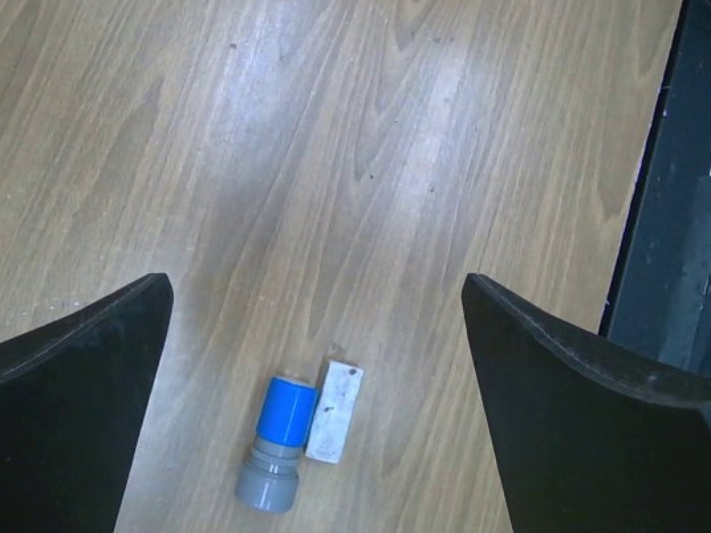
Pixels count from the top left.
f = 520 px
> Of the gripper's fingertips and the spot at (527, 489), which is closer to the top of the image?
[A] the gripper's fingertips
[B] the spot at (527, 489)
A
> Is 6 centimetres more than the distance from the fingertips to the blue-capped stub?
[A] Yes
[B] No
B
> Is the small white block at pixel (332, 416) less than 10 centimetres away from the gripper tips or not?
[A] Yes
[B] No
B
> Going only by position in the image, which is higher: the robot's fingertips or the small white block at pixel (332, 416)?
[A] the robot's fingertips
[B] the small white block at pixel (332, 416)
A
